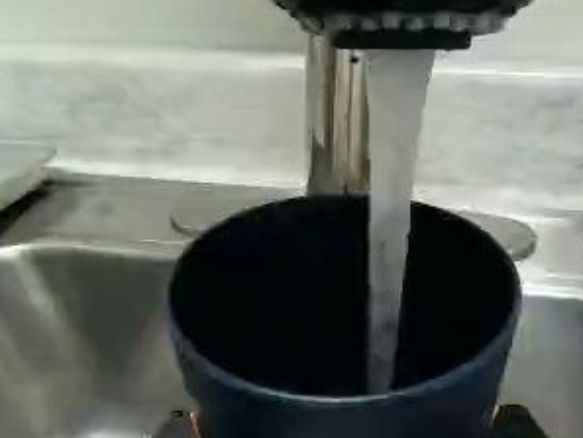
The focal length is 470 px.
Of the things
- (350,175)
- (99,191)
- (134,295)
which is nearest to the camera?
(350,175)

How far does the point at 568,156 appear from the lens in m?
0.350

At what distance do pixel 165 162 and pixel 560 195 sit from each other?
33.3cm

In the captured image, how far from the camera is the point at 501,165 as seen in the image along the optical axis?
366mm

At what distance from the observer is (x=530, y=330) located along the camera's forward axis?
0.277 metres

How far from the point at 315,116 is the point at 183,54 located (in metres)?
0.162

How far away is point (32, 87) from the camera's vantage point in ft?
1.465

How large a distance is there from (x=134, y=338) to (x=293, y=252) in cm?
26.6

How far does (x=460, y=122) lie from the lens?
1.190 ft

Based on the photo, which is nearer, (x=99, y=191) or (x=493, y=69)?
(x=493, y=69)

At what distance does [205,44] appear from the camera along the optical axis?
1.366 feet

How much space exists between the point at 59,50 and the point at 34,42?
0.038m

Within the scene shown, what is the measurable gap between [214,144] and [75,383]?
228 mm

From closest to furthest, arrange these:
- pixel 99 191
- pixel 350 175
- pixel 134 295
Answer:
pixel 350 175, pixel 134 295, pixel 99 191

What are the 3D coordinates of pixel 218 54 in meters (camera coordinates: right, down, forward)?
(-0.054, -0.125, 0.403)

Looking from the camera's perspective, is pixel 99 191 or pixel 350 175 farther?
pixel 99 191

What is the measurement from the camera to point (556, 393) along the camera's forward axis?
28.4cm

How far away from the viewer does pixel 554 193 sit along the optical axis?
36.3 centimetres

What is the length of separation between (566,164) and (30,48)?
1.455ft

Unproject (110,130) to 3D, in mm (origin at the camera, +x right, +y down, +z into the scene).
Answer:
(-153, -72, 444)

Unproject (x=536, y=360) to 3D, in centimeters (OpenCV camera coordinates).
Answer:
(16.0, 9.1, 28.1)

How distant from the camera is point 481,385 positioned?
0.077m
